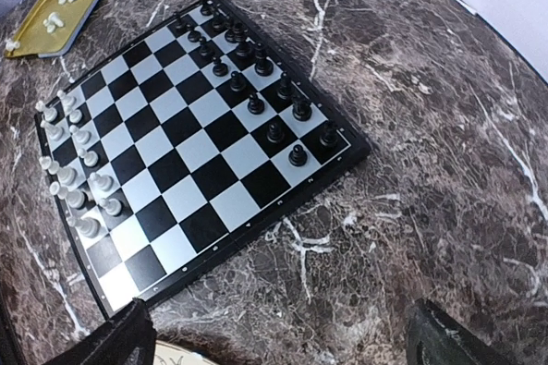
Input: How big is the gap between the gripper tips and the small white pawn at <89, 155>? Round it.
Output: About 27 centimetres.
Input: Which way, and how far, should the hand shift sideways to be centered on the board at <201, 180>? Round it.
Output: Approximately 7 centimetres to the left.
Input: How far is it, along the gripper's heading, from the fingertips to the board at <201, 180>? Round it.
Output: Looks like 17 centimetres.
